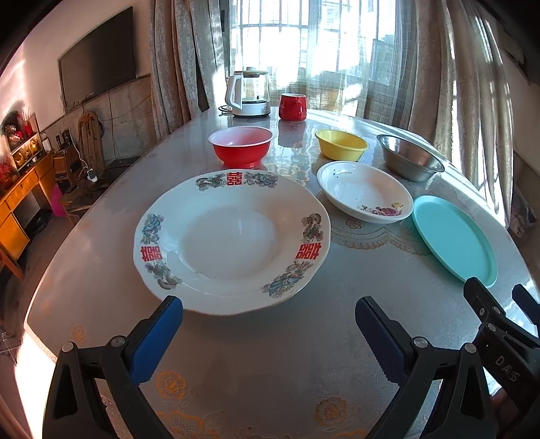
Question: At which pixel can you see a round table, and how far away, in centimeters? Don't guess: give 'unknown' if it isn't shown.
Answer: (236, 365), 13.5 centimeters

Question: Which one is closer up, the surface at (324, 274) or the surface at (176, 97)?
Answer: surface at (324, 274)

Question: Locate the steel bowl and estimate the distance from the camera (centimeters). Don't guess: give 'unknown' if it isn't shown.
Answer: (408, 161), 31.4 centimeters

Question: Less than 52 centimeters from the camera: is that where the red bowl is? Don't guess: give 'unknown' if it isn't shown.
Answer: Yes

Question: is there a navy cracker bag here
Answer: No

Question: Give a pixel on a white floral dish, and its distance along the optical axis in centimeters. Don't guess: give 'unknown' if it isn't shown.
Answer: (365, 196), 29.2 centimeters

